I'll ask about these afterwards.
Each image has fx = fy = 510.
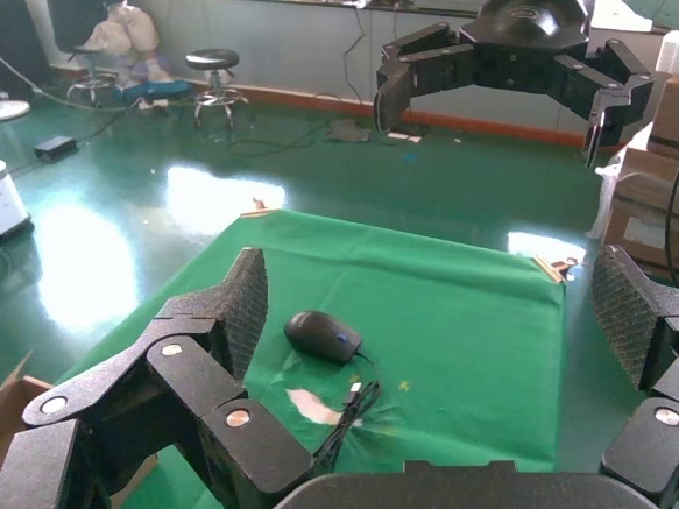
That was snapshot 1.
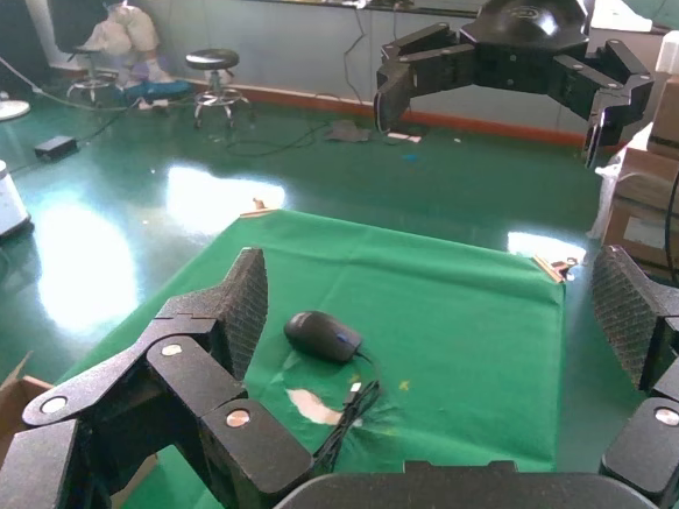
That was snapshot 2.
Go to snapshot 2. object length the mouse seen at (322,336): 106mm
